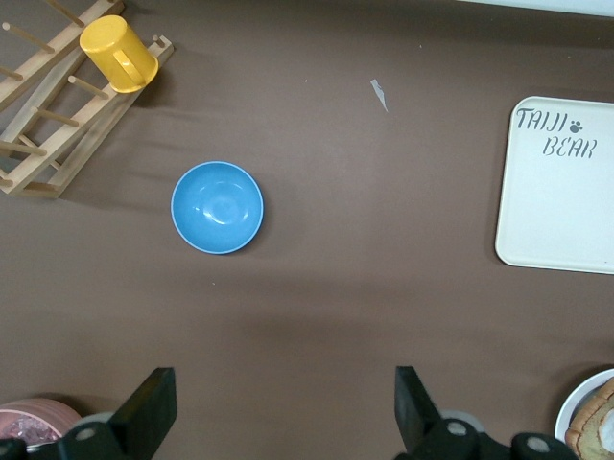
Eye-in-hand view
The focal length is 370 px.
Operator: Which one is farther, camera-wise: point x=230, y=192 or point x=538, y=435?
[A] point x=230, y=192
[B] point x=538, y=435
Robot: A
